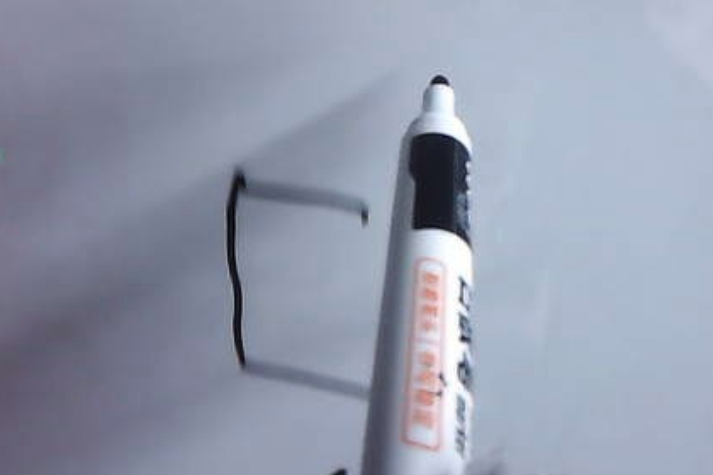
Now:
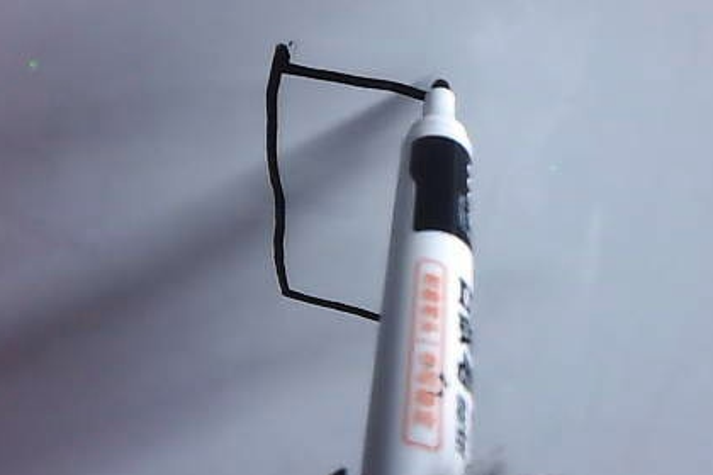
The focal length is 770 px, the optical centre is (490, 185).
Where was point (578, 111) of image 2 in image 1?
[485, 218]
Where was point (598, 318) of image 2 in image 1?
[513, 381]
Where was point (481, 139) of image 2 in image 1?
hidden
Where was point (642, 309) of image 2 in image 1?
[548, 373]
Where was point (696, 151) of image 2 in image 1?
[579, 246]
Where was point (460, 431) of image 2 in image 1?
on the gripper
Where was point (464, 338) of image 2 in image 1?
on the gripper
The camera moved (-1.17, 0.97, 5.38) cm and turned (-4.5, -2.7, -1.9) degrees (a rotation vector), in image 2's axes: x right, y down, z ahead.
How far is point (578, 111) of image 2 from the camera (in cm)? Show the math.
Same point in image 1: (485, 218)
Lens distortion: small
With the camera's turn undone = (485, 218) rotated by (4.5, 2.7, 1.9) degrees = (521, 158)
Parallax in x = 521 − 578 = -57 px
Pixels from centre = 521 − 490 = 31 px
Depth = (focal length × move right − pixels from centre × move ahead) / parallax = (770 × (-1.17) − 31 × 5.38) / (-57) = (-900.9 − 166.78) / (-57) = -1067.68 / (-57) = 18.7 cm
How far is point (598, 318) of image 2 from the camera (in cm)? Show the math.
Same point in image 1: (513, 381)
Lens distortion: small
With the camera's turn undone = (513, 381) rotated by (4.5, 2.7, 1.9) degrees = (543, 319)
Parallax in x = 543 − 598 = -55 px
Pixels from centre = 543 − 490 = 53 px
Depth = (focal length × move right − pixels from centre × move ahead) / parallax = (770 × (-1.17) − 53 × 5.38) / (-55) = (-900.9 − 285.14) / (-55) = -1186.04 / (-55) = 21.6 cm
